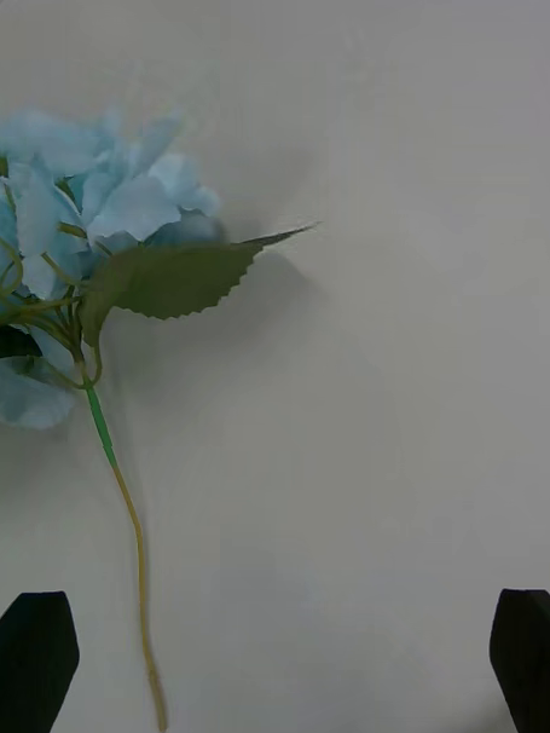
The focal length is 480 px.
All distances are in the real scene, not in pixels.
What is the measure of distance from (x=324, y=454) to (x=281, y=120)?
160 mm

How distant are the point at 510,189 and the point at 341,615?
0.736 feet

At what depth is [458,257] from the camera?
0.221 m

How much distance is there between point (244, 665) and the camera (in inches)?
9.94

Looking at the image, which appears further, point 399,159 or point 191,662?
point 191,662

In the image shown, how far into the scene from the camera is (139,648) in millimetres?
256

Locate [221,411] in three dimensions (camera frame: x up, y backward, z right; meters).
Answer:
(-0.023, -0.237, -0.027)

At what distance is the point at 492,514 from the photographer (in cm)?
23.4

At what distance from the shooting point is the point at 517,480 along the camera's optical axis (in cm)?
23.1

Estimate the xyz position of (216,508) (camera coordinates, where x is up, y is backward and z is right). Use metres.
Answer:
(-0.073, -0.243, -0.030)

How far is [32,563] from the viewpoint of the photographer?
25.4 centimetres

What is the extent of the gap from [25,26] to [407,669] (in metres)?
0.371

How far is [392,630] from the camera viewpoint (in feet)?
0.801

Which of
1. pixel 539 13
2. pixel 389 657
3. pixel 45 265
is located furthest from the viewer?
pixel 389 657

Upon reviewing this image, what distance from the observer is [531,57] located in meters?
0.209

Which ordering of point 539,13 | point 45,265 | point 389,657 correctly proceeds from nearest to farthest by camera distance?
point 45,265 → point 539,13 → point 389,657

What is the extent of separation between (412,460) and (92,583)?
0.597 ft

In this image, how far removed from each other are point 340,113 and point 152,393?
0.525ft

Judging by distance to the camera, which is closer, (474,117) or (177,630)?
(474,117)

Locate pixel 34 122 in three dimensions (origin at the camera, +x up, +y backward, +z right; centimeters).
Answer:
(8.8, -17.0, -8.7)

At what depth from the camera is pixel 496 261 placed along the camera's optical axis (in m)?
0.220

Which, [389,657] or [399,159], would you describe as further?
[389,657]
